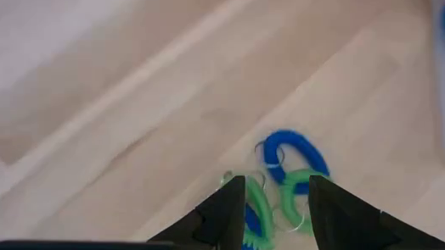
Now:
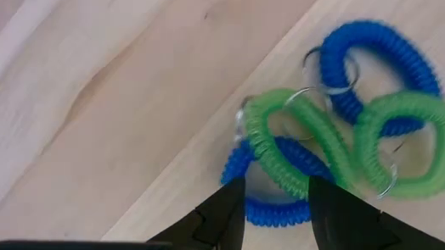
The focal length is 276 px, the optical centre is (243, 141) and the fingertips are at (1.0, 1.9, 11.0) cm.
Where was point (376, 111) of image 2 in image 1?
[292, 178]
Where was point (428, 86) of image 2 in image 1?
[322, 170]
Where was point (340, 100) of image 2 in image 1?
[274, 171]
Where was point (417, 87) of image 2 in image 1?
[316, 168]
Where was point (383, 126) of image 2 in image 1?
[296, 187]
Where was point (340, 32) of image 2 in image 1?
[275, 135]
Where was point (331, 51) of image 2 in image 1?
[270, 143]
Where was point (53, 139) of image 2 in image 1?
[96, 180]
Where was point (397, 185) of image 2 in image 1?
[305, 223]
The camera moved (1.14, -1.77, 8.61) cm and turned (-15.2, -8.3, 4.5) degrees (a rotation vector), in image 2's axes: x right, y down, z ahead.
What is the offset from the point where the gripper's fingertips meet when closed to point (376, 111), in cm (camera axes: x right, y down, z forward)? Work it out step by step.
In image 1: (292, 178)
Lens distortion: small
Without the rotation = (292, 178) rotated by (15.2, 8.3, -4.5) degrees = (335, 99)
Parallax in x = 335 - 376 = -41 px
Pixels from centre = 335 - 243 = 92 px
Depth = (focal length * move right - pixels from centre * move ahead) / parallax = (276 * 1.14 - 92 * 8.61) / (-41) = (314.64 - 792.12) / (-41) = -477.48 / (-41) = 11.6 cm
Right of the camera = (x - centre x) * depth / focal length = (376 - 243) * 11.6 / 276 = 5.6 cm
Down from the camera = (y - centre y) * depth / focal length = (111 - 141) * 11.6 / 276 = -1.3 cm
From the fingertips = (right, down, depth) - fingertips = (5.6, -1.3, 11.6) - (1.0, 1.9, 11.0) = (4.6, -3.2, 0.6) cm
Is that point where the fingertips would close? no
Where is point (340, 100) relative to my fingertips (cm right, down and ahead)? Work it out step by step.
In image 1: (274, 171)
Lens distortion: small
Without the rotation = (274, 171) rotated by (15.2, 8.3, -4.5) degrees = (315, 93)
Parallax in x = 315 - 340 = -25 px
Pixels from centre = 315 - 243 = 72 px
Depth = (focal length * move right - pixels from centre * move ahead) / parallax = (276 * 1.14 - 72 * 8.61) / (-25) = (314.64 - 619.92) / (-25) = -305.28 / (-25) = 12.2 cm
Right of the camera = (x - centre x) * depth / focal length = (340 - 243) * 12.2 / 276 = 4.3 cm
Down from the camera = (y - centre y) * depth / focal length = (100 - 141) * 12.2 / 276 = -1.8 cm
From the fingertips = (right, down, depth) - fingertips = (4.3, -1.8, 12.2) - (1.0, 1.9, 11.0) = (3.3, -3.7, 1.2) cm
Is that point where the fingertips would close? no
